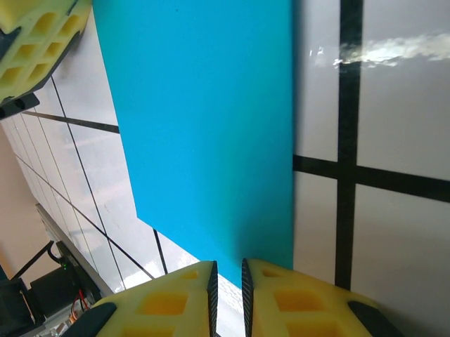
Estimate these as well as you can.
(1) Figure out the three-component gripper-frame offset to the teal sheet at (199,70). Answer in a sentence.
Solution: The teal sheet is 0.9 centimeters to the left, 6.3 centimeters up and 1.7 centimeters forward.
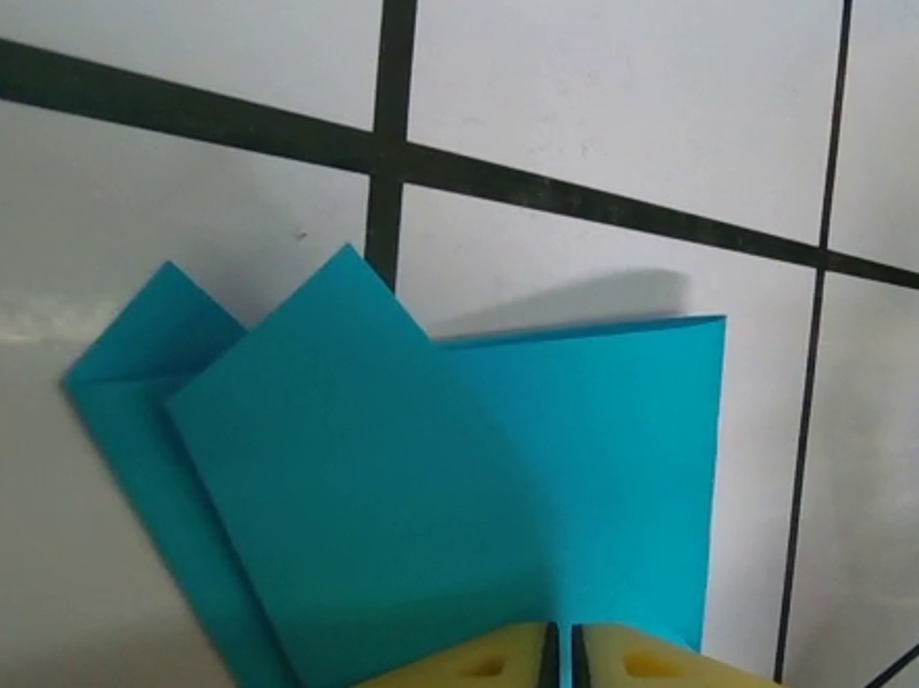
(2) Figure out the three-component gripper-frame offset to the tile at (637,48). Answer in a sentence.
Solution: The tile at (637,48) is 0.9 centimeters to the right, 6.1 centimeters up and 4.3 centimeters forward.
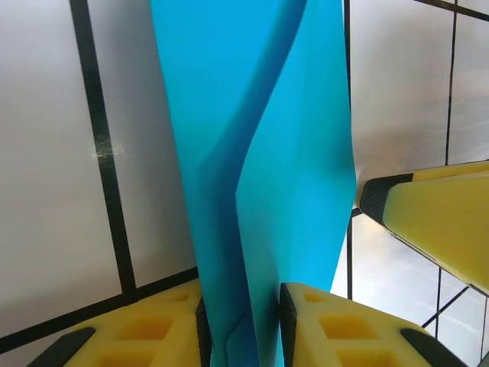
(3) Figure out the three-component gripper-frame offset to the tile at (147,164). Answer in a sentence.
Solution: The tile at (147,164) is 2.8 centimeters to the left, 4.0 centimeters up and 0.9 centimeters forward.
